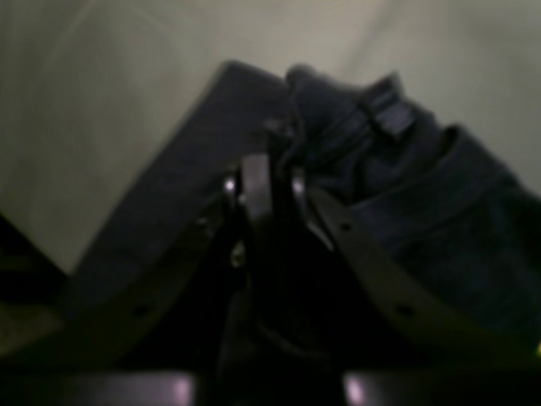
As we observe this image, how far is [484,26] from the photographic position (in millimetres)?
219

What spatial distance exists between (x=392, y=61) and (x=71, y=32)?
0.29 m

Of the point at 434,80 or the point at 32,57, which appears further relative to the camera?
the point at 32,57

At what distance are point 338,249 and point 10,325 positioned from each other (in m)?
1.54

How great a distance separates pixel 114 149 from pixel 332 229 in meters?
0.23

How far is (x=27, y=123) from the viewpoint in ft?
0.90

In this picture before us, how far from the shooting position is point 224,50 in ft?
0.83

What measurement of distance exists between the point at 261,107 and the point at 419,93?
11.3cm

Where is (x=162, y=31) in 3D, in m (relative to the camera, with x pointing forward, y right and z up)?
(0.268, -0.093, 0.149)

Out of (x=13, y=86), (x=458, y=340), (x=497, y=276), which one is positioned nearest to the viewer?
(x=458, y=340)

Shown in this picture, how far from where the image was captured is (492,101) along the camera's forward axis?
0.21 m

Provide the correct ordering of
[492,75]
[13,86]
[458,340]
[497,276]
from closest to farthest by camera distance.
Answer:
[458,340], [497,276], [492,75], [13,86]

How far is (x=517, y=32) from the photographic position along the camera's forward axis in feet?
0.70

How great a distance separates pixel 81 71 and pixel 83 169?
93 mm

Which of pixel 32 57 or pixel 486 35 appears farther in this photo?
pixel 32 57

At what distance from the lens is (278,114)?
225mm

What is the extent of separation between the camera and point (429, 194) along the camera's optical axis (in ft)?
0.55

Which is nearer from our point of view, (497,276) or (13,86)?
(497,276)

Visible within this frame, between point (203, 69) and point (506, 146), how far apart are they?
22.7 centimetres

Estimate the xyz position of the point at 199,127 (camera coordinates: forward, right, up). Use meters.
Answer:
(0.236, -0.054, 0.057)

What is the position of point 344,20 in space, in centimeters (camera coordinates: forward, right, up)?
(23.9, 5.8, 14.2)

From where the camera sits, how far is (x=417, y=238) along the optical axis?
0.17m

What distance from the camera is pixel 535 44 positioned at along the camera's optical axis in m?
0.21
